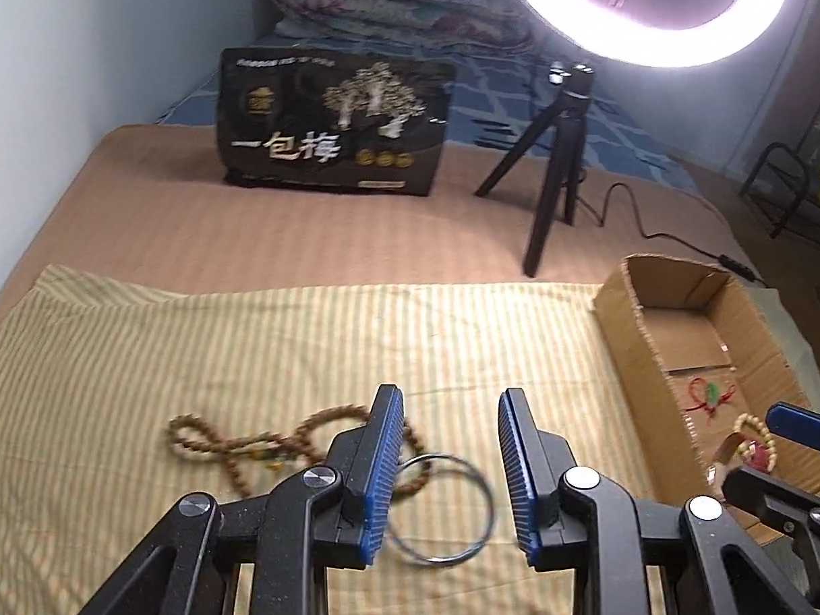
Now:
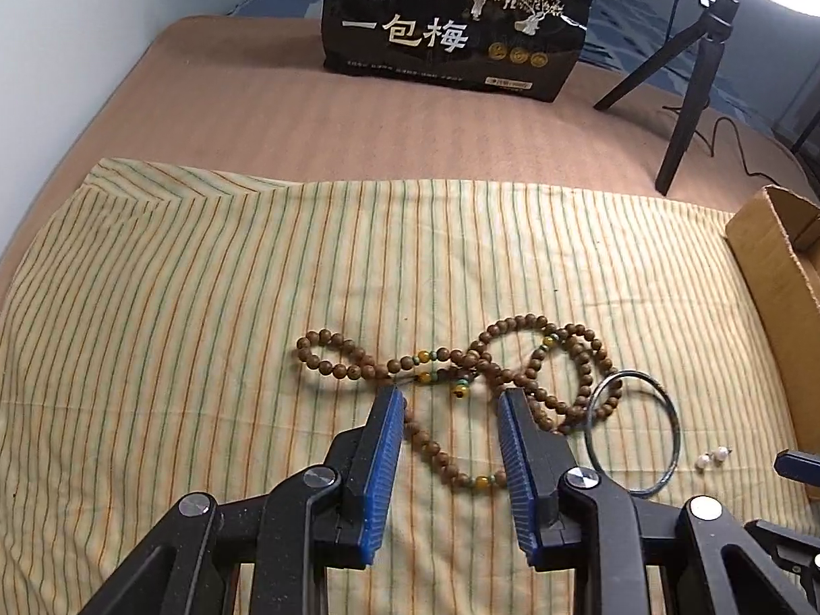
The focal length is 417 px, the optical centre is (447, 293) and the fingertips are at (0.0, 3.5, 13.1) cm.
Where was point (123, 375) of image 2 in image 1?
[60, 437]
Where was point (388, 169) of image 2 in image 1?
[258, 279]
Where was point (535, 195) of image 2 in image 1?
[379, 296]
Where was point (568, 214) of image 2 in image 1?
[408, 311]
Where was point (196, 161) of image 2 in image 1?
[116, 272]
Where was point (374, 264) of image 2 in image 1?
[232, 363]
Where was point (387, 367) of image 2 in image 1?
[227, 444]
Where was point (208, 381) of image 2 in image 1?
[113, 446]
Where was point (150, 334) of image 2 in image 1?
[78, 409]
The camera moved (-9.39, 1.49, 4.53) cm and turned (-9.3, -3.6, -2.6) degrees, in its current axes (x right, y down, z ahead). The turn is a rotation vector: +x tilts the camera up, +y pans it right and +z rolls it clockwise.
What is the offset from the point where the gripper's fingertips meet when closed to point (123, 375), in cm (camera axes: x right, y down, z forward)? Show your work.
Match in image 1: (60, 437)
Lens distortion: too large to triangulate
Depth ≈ 15.8 cm
Right of the camera ≈ -16.2 cm
Down from the camera ≈ 4.1 cm
Offset = (right, down, depth) − fingertips = (-16.2, 4.1, 15.8) − (0.0, 3.5, 13.1) = (-16.2, 0.6, 2.7) cm
Would closing now pinch that exact spot? no
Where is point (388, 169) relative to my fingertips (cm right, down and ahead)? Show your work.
Match in image 1: (258, 279)
Lens distortion: too large to triangulate
Depth ≈ 27.3 cm
Right of the camera ≈ -4.1 cm
Down from the camera ≈ -8.5 cm
Offset = (right, down, depth) − fingertips = (-4.1, -8.5, 27.3) − (0.0, 3.5, 13.1) = (-4.1, -12.0, 14.2) cm
Would closing now pinch that exact spot? no
